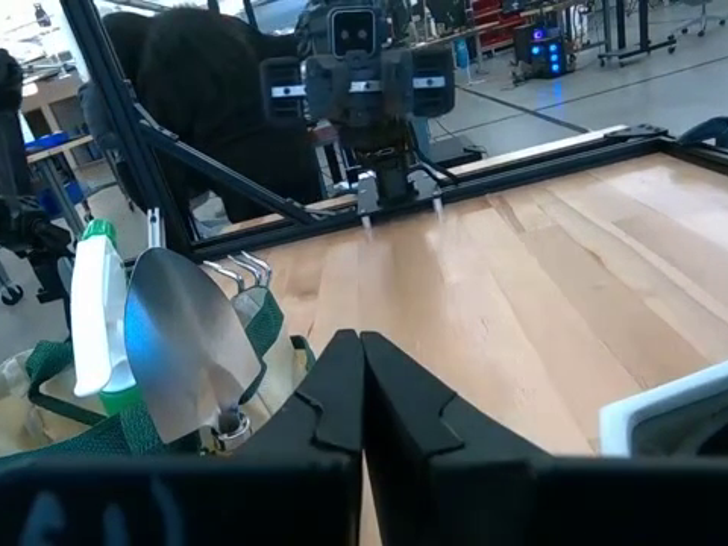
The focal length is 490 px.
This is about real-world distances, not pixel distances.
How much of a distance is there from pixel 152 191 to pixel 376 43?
0.42 meters

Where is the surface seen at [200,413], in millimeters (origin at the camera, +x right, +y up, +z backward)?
(-57, -49, -168)

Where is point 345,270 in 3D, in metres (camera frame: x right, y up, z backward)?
(-0.025, 0.003, -0.613)

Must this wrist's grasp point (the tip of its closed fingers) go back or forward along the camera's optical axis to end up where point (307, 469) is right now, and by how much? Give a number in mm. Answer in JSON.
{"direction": "back", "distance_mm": 75}

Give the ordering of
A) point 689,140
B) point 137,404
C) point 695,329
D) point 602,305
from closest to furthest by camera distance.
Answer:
point 137,404 < point 695,329 < point 602,305 < point 689,140

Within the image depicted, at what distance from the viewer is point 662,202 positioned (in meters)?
0.57

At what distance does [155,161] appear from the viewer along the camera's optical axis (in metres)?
0.72

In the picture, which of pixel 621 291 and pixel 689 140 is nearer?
pixel 621 291

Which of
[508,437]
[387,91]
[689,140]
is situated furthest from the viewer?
[689,140]

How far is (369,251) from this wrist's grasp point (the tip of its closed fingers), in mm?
542

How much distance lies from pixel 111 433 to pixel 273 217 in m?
0.70

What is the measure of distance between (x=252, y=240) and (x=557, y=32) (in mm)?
5552

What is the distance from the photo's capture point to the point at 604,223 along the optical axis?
555 mm

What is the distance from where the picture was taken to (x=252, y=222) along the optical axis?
2.882ft

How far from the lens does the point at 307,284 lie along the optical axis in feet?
1.98

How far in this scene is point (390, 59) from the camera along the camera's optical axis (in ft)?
1.55

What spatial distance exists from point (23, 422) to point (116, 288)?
118 millimetres

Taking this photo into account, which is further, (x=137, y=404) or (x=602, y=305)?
(x=602, y=305)

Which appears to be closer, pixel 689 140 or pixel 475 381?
pixel 475 381

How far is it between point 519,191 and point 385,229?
19.2cm

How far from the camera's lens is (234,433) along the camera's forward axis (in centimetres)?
18.6

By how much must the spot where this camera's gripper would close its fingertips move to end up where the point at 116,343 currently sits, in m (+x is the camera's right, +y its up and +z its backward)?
(-0.099, -0.010, -0.077)

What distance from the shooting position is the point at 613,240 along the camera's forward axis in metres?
0.52

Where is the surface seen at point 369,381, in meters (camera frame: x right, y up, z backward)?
(0.001, -0.019, -0.086)

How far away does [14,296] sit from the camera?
3.61 meters

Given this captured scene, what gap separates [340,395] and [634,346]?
0.35 meters

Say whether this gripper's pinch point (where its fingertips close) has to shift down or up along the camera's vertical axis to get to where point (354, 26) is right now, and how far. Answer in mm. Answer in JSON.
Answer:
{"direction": "up", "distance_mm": 265}
